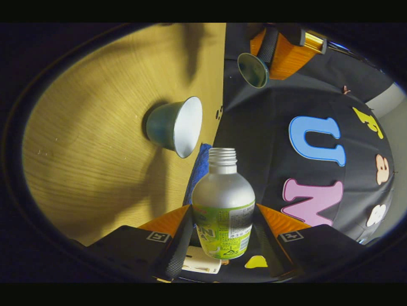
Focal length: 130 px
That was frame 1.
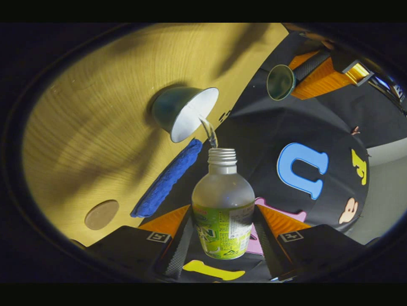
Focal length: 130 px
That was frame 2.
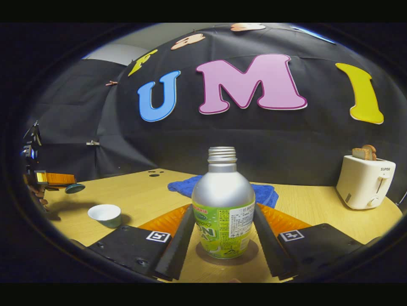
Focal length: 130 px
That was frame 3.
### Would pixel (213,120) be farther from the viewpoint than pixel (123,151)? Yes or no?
No

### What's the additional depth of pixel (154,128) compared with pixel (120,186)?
I'd say 153mm.

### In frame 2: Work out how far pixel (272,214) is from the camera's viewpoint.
Its depth is about 98mm.

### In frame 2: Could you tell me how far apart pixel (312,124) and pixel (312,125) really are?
Best guess: 8mm.

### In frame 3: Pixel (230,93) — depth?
It's about 365mm away.

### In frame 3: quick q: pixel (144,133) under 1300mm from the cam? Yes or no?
Yes

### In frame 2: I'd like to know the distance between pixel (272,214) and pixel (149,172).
Around 235mm, point to point.

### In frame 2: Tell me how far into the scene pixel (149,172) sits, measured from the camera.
Roughly 247mm.

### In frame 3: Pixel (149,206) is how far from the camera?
Approximately 299mm.

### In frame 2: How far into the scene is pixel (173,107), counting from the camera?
Roughly 117mm from the viewpoint.

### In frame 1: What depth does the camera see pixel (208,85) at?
Roughly 318mm from the viewpoint.

